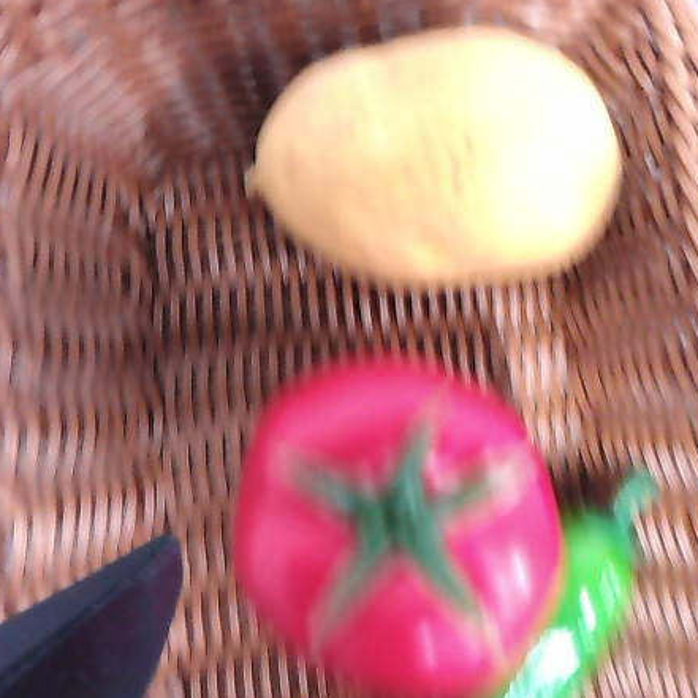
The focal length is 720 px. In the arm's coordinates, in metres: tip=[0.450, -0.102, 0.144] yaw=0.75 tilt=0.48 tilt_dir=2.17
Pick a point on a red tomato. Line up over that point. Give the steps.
Red tomato: at (398, 527)
Spot straight below the gripper: (443, 531)
Gap right in the picture ≈ -0.010 m
Gap up in the picture ≈ 0.001 m
Picture right, in the arm's axes = (cos(yaw), sin(yaw)) = (cos(0.75), sin(0.75)) = (0.732, 0.682)
Picture up, in the arm's axes = (-sin(yaw), cos(yaw)) = (-0.682, 0.732)
Move = gap right · picture right + gap up · picture up = -0.010 · (0.732, 0.682) + 0.001 · (-0.682, 0.732) = (-0.008, -0.006) m
Target = tip + move = (0.450, -0.102) + (-0.008, -0.006) = (0.442, -0.108) m
Length of the move = √((-0.008)² + (-0.006)²) = 0.010 m
Lined up to begin with (within 0.02 m)? 0.010 < 0.02, so yes
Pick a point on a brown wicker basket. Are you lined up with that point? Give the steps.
Brown wicker basket: at (127, 304)
Spot straight below the gripper: (443, 531)
Gap right in the picture ≈ -0.090 m
Gap up in the picture ≈ 0.062 m
Picture right, in the arm's axes = (cos(yaw), sin(yaw)) = (cos(0.75), sin(0.75)) = (0.732, 0.682)
Picture up, in the arm's axes = (-sin(yaw), cos(yaw)) = (-0.682, 0.732)
Move = gap right · picture right + gap up · picture up = -0.090 · (0.732, 0.682) + 0.062 · (-0.682, 0.732) = (-0.108, -0.016) m
Target = tip + move = (0.450, -0.102) + (-0.108, -0.016) = (0.342, -0.118) m
Length of the move = √((-0.108)² + (-0.016)²) = 0.109 m
Lined up (within 0.02 m)? 0.109 ≥ 0.02, so no
